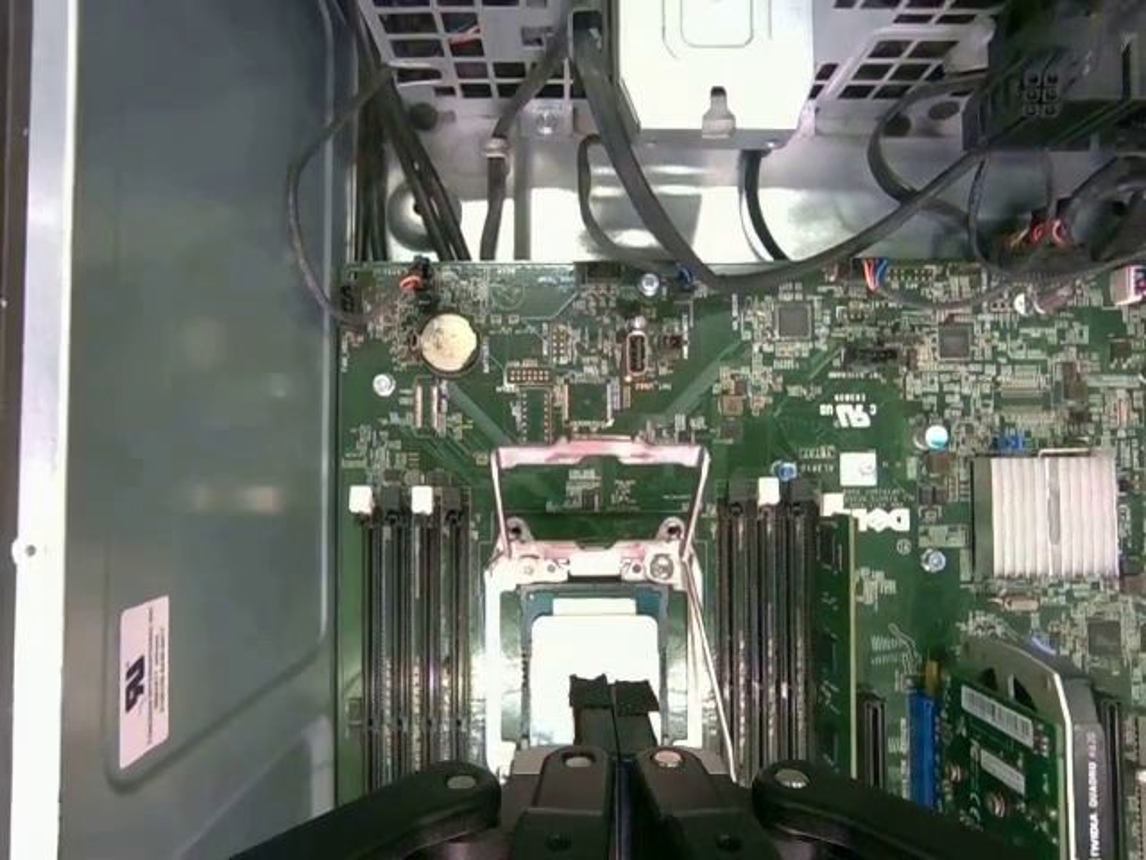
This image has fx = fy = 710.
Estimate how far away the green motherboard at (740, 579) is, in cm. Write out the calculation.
True size ≈ 16.9 cm
Edge pixels: (734, 768), (750, 295)
Size in pixels = sqrt((750 - 734)^2 + (768 - 295)^2) = 473 px
Distance from the camera = focal length * true size / size in pixels = 710 * 16.9 / 473 = 25.4 cm
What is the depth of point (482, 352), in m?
0.255
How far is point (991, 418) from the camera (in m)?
0.254
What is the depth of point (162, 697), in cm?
14.8
